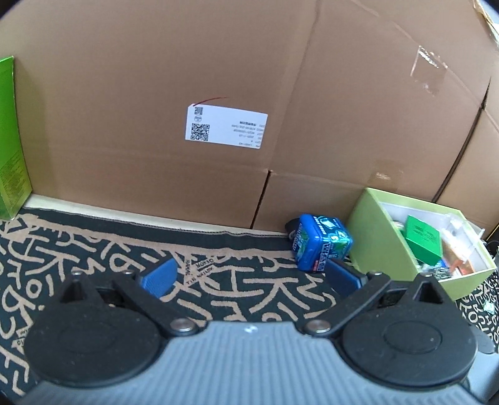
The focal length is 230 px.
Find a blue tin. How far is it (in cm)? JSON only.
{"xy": [321, 243], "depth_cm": 24.7}
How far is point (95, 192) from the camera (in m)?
0.251
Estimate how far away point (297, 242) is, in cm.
28.0
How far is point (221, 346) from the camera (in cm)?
5.5
